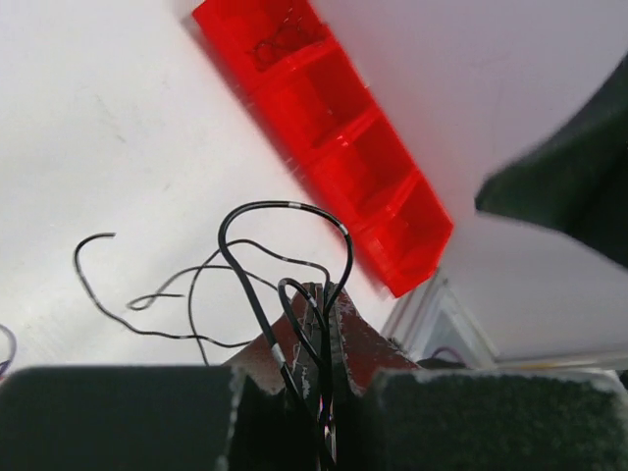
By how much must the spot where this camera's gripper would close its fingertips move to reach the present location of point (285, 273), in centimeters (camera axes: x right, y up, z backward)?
(-4.1, -2.9, -40.2)

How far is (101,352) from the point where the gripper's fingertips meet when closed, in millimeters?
319

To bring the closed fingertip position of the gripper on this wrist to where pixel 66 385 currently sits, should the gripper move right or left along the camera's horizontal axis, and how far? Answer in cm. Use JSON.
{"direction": "left", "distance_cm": 2.3}

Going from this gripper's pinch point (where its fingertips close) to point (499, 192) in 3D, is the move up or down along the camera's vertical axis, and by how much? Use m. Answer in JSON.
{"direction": "up", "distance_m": 0.037}

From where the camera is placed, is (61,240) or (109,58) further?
(109,58)

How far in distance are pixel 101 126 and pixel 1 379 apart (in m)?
0.253

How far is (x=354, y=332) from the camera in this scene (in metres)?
0.095

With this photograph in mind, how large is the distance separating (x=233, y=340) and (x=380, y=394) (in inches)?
18.24

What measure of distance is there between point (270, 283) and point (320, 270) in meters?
0.090

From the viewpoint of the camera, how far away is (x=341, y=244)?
636mm

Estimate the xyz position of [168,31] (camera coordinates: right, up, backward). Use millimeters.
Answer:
(-183, 256, -541)

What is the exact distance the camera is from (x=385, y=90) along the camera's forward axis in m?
0.662

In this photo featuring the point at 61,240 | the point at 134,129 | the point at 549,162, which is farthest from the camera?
the point at 134,129

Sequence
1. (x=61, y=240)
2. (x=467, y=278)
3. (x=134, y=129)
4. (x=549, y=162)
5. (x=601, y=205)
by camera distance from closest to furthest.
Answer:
1. (x=549, y=162)
2. (x=601, y=205)
3. (x=61, y=240)
4. (x=134, y=129)
5. (x=467, y=278)

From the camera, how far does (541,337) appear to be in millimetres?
785

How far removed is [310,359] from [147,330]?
37.7 cm

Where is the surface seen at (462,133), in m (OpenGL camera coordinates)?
(0.226, 0.154, -0.638)

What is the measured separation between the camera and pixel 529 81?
55.5 cm

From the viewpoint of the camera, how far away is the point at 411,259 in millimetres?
693

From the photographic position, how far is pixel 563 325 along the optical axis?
74.6 centimetres

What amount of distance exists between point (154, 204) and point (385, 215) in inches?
12.22

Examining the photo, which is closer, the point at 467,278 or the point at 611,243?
the point at 611,243

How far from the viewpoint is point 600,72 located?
51.0 centimetres

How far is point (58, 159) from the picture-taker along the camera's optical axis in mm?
412

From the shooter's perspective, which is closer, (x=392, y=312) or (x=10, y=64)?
(x=10, y=64)

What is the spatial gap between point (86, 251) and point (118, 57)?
0.231m

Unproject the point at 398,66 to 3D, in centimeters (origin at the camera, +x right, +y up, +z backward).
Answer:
(12.7, 25.2, -63.1)
